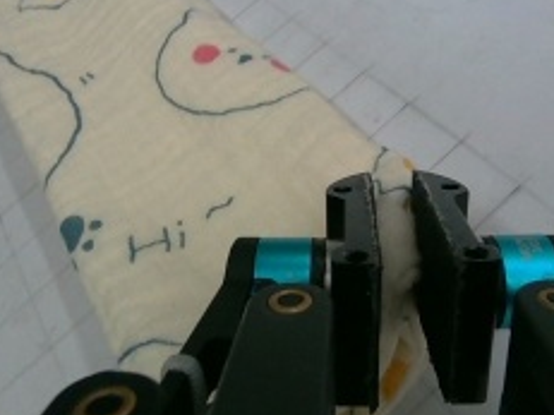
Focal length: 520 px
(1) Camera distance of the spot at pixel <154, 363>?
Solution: 10.3 centimetres
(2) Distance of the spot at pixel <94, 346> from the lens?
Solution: 14.6 centimetres
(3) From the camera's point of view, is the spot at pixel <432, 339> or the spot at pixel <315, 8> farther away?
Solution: the spot at pixel <315, 8>
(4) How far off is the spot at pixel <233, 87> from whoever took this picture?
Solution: 14.1 centimetres
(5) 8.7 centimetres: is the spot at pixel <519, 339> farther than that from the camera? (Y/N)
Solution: N
